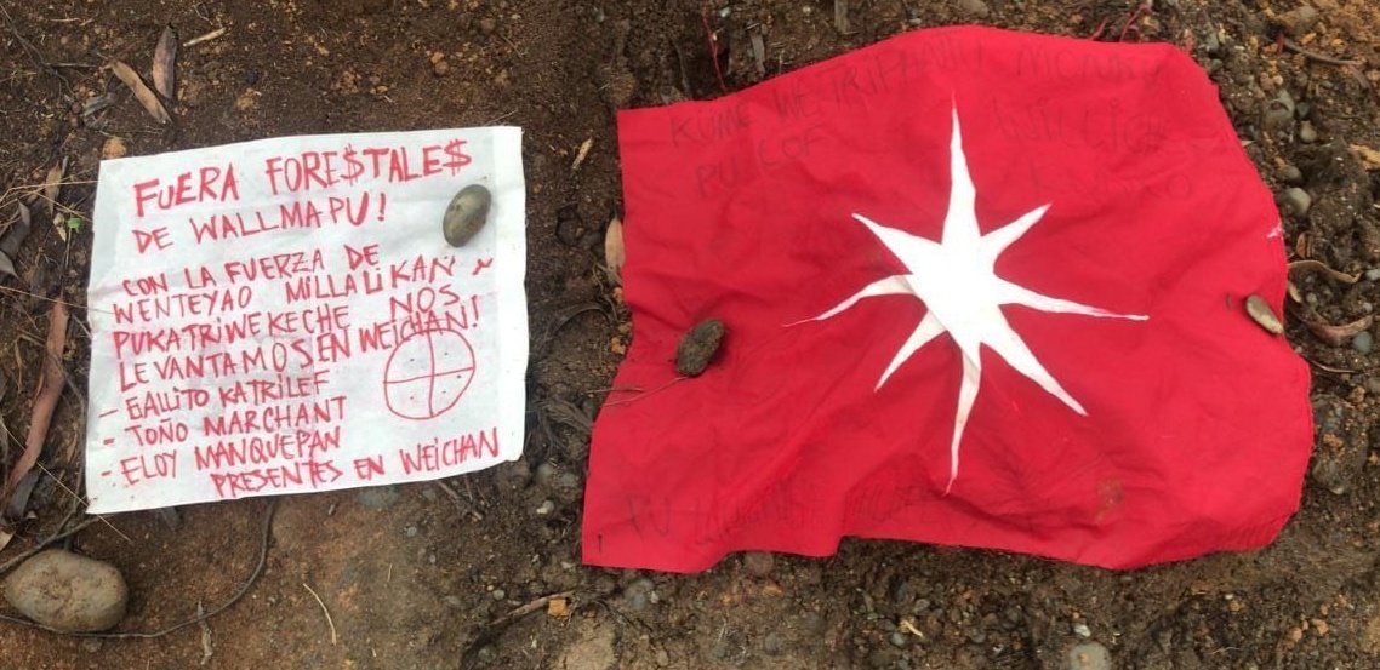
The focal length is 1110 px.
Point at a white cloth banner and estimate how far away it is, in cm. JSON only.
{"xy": [306, 318], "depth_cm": 180.8}
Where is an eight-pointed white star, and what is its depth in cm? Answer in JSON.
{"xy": [967, 293], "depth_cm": 160.2}
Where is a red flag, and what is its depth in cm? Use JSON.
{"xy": [948, 315], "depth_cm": 160.0}
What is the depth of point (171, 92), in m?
1.85
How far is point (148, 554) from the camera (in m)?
1.79
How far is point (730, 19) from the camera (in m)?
1.86
